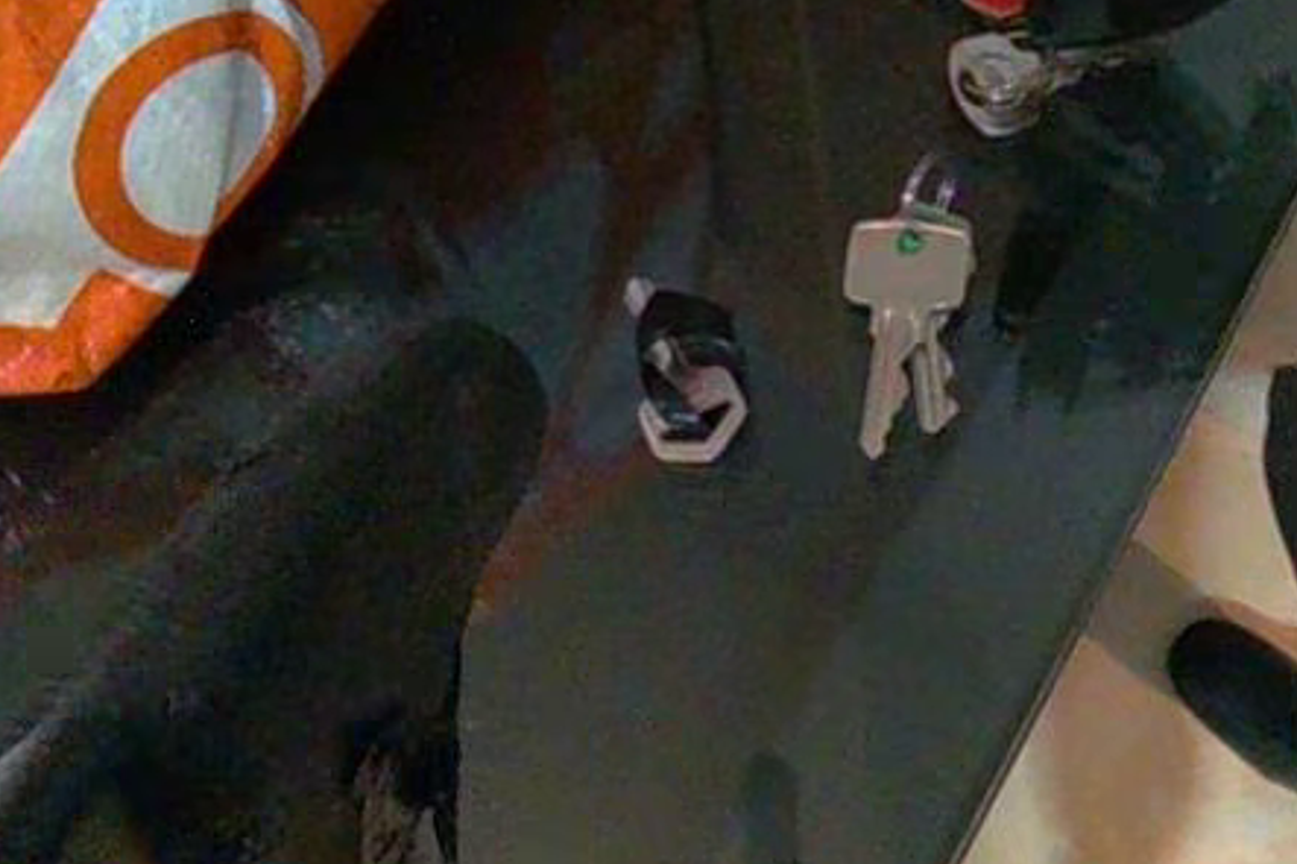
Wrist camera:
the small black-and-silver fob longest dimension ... 39 mm.
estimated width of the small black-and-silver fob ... 22 mm.
